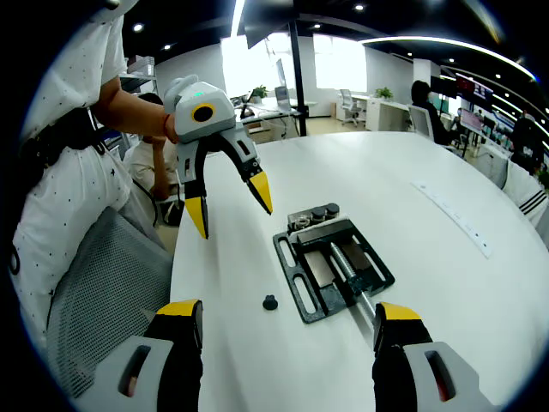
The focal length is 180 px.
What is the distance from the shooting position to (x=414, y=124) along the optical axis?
1.34m

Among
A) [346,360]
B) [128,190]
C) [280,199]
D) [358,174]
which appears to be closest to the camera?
[346,360]

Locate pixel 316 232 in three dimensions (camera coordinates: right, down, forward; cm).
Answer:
(4.6, 2.1, 24.3)

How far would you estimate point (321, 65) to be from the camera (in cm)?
280.3

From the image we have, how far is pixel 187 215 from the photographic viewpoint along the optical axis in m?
0.38

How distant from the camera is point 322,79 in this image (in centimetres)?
302.1

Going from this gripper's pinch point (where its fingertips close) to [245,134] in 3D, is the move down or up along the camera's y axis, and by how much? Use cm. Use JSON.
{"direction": "up", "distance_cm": 17.2}

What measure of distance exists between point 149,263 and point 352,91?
4.57 m

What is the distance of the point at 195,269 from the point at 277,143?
0.56 meters

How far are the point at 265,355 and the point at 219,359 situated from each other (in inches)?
2.26

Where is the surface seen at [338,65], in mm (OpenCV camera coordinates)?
(1222, -3280, 2813)

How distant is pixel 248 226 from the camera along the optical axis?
1.087 feet

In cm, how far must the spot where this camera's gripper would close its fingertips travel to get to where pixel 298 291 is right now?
10.7

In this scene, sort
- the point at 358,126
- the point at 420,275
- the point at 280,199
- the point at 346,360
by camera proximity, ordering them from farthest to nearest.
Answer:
1. the point at 358,126
2. the point at 280,199
3. the point at 420,275
4. the point at 346,360

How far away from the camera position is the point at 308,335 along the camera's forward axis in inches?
7.02

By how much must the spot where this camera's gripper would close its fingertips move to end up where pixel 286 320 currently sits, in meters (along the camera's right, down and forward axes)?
(0.001, 0.064, 0.070)

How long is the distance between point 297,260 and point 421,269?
20.0 centimetres

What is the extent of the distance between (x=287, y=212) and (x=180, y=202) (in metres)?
0.68

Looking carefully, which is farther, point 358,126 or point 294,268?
point 358,126

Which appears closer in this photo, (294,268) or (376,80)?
(294,268)

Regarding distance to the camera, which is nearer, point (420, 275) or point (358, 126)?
point (420, 275)

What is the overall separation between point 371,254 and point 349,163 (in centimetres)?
32.0

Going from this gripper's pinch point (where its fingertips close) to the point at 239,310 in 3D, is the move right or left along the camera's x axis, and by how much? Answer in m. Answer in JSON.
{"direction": "left", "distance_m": 0.059}

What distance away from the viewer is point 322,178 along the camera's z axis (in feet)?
1.41

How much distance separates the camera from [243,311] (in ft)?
0.69

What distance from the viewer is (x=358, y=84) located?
10.188ft

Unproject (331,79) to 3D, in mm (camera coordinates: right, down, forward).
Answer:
(1068, -2969, 3027)
